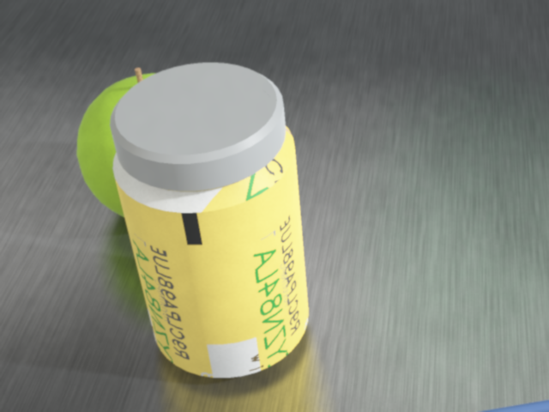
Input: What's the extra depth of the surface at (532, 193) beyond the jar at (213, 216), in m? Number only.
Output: 0.129
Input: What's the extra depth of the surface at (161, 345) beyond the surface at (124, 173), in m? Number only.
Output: 0.048
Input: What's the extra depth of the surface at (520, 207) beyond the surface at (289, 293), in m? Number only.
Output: 0.080
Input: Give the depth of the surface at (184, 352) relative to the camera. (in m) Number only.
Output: 0.343
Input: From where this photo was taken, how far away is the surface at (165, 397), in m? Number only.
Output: 0.349
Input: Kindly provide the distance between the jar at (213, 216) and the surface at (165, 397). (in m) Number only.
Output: 0.092
